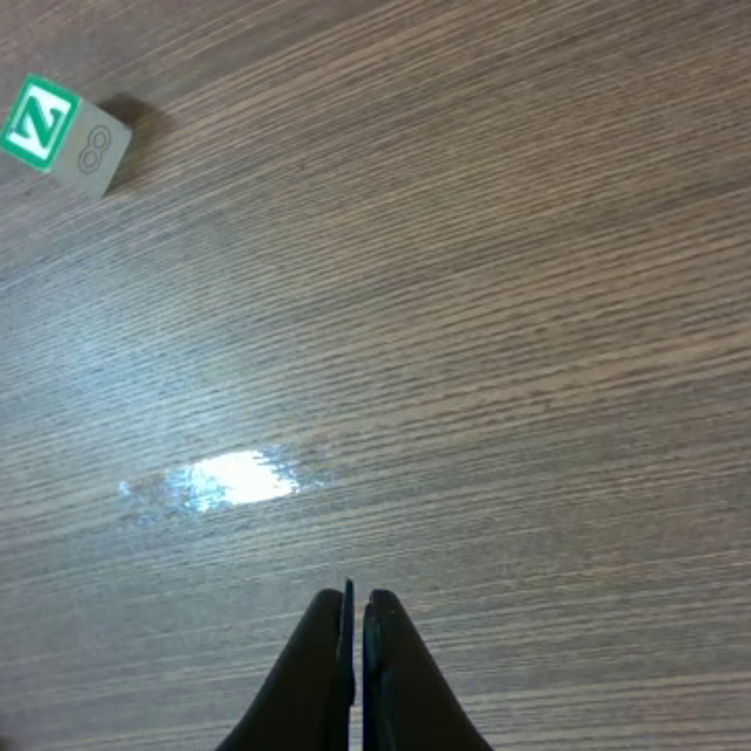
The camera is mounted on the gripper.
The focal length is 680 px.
The green-faced cube at (63, 136) has a width of 1.1 in.
